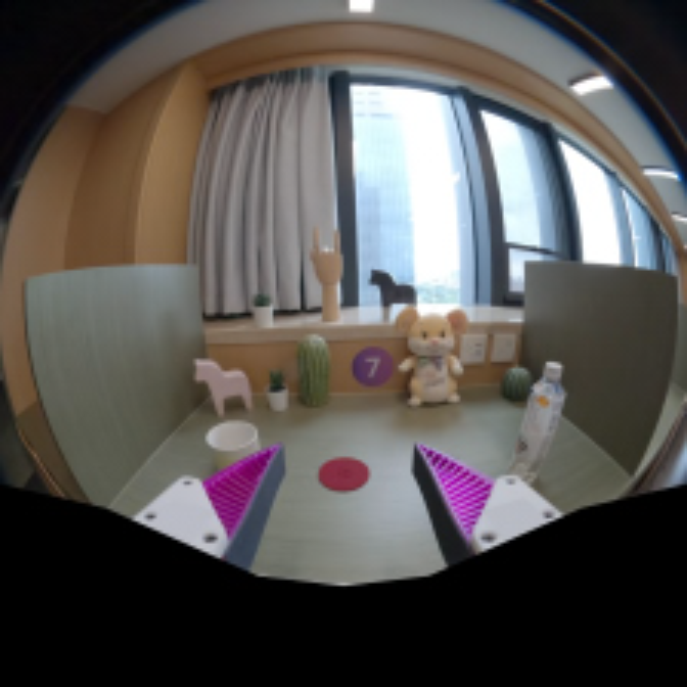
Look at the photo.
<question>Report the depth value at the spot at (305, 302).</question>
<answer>1.027 metres</answer>
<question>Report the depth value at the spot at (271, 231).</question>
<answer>0.924 metres</answer>
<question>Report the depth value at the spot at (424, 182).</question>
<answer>1.202 metres</answer>
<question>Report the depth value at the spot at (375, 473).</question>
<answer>0.434 metres</answer>
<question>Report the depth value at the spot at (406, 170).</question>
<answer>1.178 metres</answer>
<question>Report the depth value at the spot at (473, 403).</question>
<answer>0.661 metres</answer>
